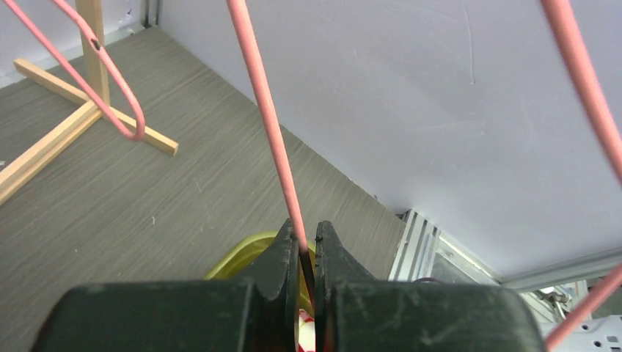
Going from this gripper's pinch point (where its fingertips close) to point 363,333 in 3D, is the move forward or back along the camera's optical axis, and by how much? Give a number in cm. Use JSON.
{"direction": "back", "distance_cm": 11.8}

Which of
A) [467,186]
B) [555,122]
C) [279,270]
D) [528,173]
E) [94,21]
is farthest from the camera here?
[467,186]

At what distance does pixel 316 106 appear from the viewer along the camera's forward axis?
2.185ft

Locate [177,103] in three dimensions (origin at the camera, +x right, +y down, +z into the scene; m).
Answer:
(-0.257, -0.143, 0.609)

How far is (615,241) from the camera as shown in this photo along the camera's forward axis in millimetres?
579

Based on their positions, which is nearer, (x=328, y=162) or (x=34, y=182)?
(x=34, y=182)

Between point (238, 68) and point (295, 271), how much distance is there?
668 millimetres

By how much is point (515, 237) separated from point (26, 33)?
38.07 inches

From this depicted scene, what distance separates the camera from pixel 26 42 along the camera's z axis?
0.499 meters

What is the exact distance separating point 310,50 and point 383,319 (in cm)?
61.5

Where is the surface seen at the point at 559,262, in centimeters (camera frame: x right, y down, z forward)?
(52.5, 17.8, 66.2)

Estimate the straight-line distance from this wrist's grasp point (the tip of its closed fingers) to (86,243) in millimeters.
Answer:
424

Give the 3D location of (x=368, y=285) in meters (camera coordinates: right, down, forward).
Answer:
(0.006, 0.012, 0.034)

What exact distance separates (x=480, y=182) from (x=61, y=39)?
81.1 centimetres

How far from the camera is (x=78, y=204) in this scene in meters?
0.452

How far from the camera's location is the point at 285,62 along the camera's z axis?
2.070ft

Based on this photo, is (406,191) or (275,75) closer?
(275,75)

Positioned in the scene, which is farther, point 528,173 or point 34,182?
point 528,173

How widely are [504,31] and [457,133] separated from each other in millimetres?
180

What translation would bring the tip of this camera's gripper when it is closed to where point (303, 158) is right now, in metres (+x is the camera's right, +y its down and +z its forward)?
(-0.014, -0.059, 0.532)

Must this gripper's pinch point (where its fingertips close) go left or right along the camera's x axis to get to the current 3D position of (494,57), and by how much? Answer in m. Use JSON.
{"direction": "right", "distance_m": 0.278}

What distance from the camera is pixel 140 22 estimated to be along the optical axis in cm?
67.9

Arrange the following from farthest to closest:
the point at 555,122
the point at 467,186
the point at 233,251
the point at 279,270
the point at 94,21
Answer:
the point at 467,186 > the point at 555,122 > the point at 94,21 > the point at 233,251 > the point at 279,270

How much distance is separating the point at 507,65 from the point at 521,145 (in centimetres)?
14.7

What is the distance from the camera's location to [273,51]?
0.625m

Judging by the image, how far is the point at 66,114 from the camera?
1.663 ft

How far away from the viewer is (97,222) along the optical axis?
1.480 feet
